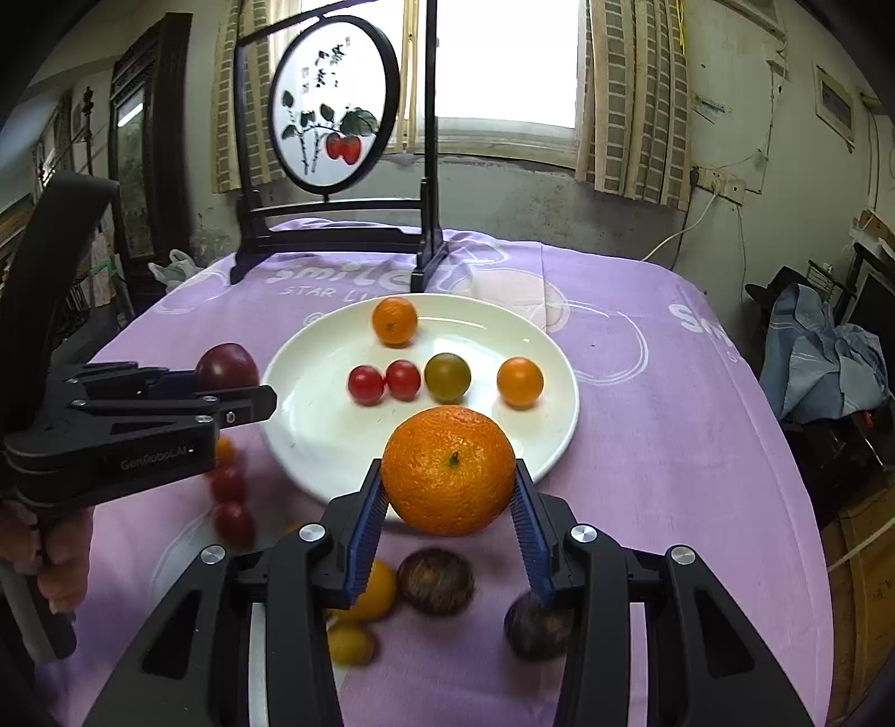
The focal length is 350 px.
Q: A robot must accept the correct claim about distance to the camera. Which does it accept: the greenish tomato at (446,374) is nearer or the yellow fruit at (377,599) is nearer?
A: the yellow fruit is nearer
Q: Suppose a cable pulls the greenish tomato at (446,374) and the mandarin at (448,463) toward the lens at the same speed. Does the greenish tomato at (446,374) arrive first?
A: no
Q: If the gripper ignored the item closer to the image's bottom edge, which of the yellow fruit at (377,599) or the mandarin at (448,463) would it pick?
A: the mandarin
